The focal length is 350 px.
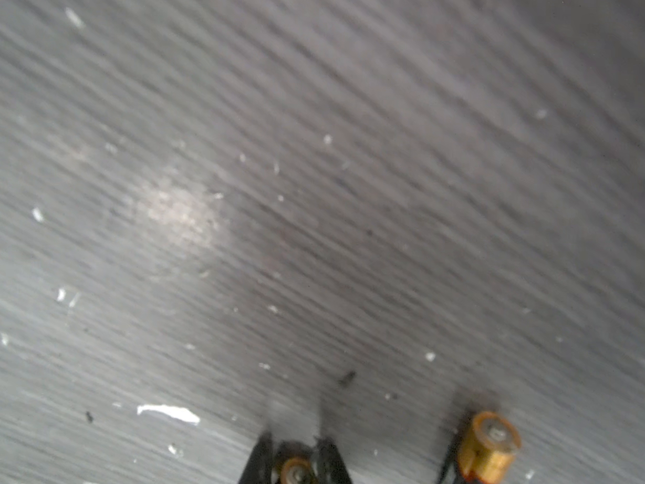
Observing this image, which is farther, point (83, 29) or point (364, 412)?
point (364, 412)

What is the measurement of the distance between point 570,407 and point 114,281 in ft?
0.350

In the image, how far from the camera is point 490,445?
0.079m

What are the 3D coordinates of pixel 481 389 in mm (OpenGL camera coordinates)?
(37, -32, -83)

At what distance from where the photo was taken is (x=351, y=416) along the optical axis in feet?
0.287

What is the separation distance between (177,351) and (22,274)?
0.035 metres

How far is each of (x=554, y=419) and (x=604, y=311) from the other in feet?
0.099

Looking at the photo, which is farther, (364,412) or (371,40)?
(364,412)

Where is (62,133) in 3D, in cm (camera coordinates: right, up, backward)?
(-4.5, 1.7, -5.8)

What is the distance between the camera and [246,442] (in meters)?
0.092

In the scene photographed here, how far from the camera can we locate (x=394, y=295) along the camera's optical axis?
2.85 inches

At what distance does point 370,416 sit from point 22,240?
8.5 centimetres

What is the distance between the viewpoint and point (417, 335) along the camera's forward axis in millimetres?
77

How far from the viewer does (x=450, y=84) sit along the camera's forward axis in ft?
0.186

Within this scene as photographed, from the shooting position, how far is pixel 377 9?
2.06 inches

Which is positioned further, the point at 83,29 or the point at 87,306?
the point at 87,306

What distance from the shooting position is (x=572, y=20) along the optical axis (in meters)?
0.054
